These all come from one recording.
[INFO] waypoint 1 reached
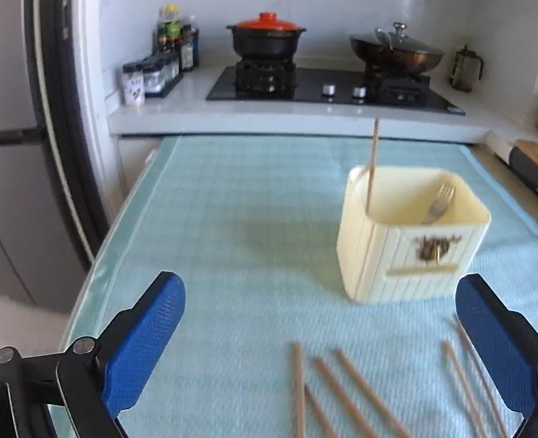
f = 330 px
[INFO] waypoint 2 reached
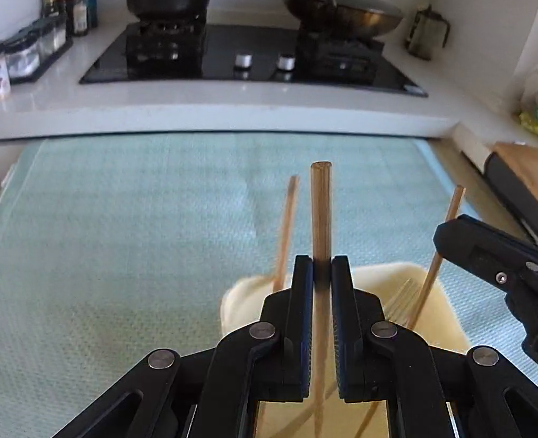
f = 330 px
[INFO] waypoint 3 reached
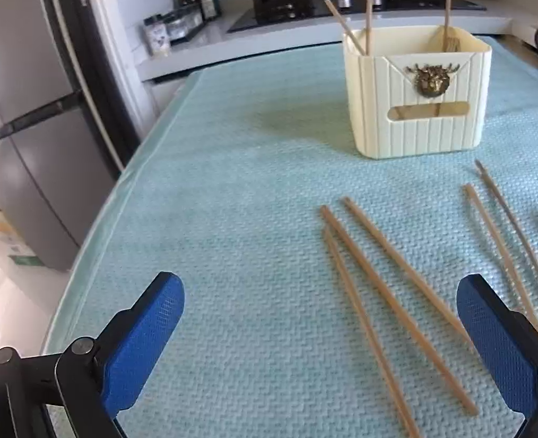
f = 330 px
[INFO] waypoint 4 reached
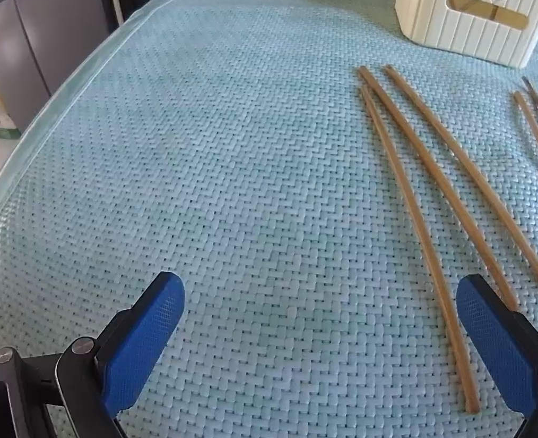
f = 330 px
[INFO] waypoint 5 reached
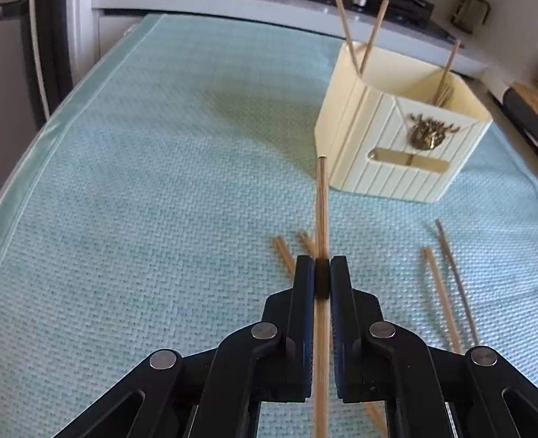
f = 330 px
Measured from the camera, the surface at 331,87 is 34 centimeters away.
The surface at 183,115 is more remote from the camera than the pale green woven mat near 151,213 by 9 centimeters.
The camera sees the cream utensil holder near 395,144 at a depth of 29 centimeters.
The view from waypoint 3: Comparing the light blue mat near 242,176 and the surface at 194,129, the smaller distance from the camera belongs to the light blue mat near 242,176.
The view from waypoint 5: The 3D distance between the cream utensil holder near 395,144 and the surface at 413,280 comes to 13 centimeters.
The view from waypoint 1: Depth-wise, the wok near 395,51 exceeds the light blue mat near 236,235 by 29 centimeters.
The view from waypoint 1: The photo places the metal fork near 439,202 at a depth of 40 centimeters.
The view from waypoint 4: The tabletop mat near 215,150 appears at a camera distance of 20 centimeters.
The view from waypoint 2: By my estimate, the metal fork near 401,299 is 24 centimeters from the camera.
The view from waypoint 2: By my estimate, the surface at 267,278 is 22 centimeters from the camera.
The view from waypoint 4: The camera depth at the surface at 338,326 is 14 centimeters.
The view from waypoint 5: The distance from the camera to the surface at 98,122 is 35 centimeters.
